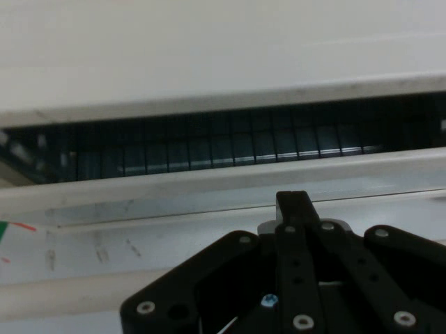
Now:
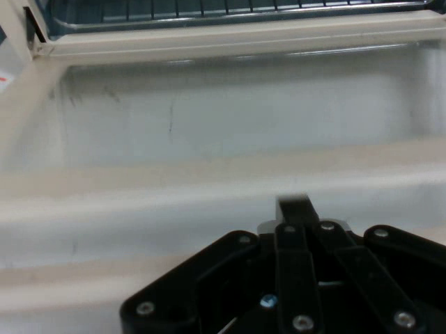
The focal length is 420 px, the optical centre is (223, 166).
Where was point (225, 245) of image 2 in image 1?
on the gripper
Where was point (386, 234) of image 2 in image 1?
on the gripper
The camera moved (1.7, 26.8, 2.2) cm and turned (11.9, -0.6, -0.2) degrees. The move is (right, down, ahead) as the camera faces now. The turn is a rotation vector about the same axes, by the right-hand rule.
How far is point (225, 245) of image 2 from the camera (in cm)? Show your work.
Match in image 1: it moves with the camera, so can't triangulate
Estimated depth ~ 13.9 cm
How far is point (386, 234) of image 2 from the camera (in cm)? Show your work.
Match in image 1: it moves with the camera, so can't triangulate
Estimated depth ~ 14.5 cm
